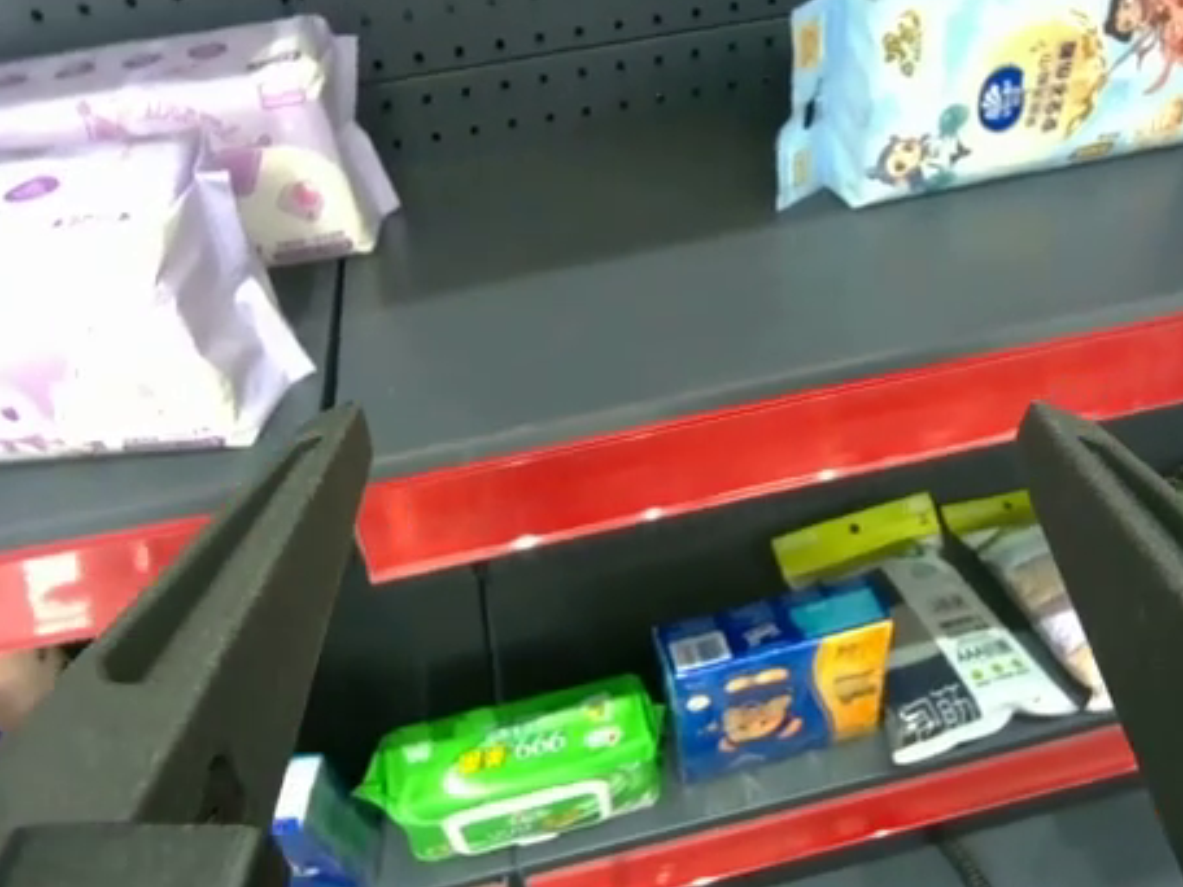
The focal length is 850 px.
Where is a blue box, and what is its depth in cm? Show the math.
Location: (771, 667)
Endpoints: (671, 705), (887, 649)
Span in the image = √((887 - 671)² + (705 - 649)²) = 223 px
True span ≈ 15.9 cm
Distance from the camera = focal length × true span / span in the image = 850 × 15.9 / 223 = 60.6 cm
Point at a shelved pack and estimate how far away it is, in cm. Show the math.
Location: (45, 320)
Endpoints: (38, 157), (62, 454)
Span in the image = √((62 - 38)² + (454 - 157)²) = 298 px
True span ≈ 12.1 cm
Distance from the camera = focal length × true span / span in the image = 850 × 12.1 / 298 = 34.5 cm
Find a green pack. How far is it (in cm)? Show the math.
Location: (494, 776)
Endpoints: (377, 805), (658, 740)
Span in the image = √((658 - 377)² + (805 - 740)²) = 288 px
True span ≈ 20.1 cm
Distance from the camera = focal length × true span / span in the image = 850 × 20.1 / 288 = 59.3 cm
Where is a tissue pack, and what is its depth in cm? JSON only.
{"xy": [966, 84], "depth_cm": 41.5}
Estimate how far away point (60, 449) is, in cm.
36.1
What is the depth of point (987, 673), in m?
0.667
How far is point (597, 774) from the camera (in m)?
0.587
